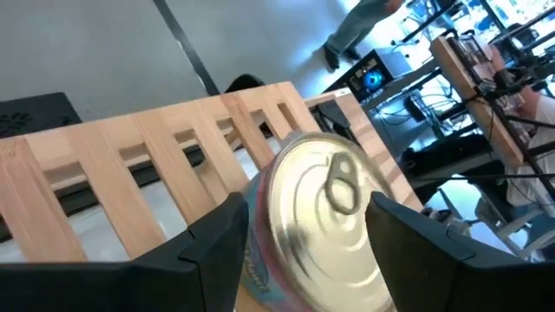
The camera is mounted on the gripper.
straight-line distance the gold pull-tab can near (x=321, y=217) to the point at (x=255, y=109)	9.5 cm
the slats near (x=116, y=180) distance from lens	11.8 cm
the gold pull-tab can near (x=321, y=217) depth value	11.2 cm
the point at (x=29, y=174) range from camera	10.3 cm
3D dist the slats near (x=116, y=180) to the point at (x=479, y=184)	221.2 cm
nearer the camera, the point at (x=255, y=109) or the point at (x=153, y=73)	The point at (x=255, y=109)
